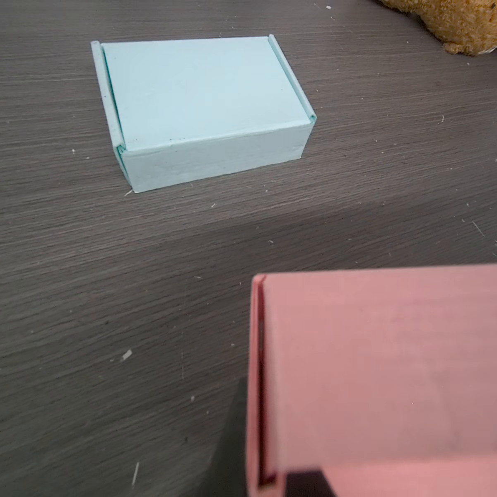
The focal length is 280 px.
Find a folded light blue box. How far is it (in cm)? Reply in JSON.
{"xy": [202, 108], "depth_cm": 20.8}
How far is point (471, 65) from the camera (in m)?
0.389
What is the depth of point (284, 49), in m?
0.324
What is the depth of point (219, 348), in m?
0.182
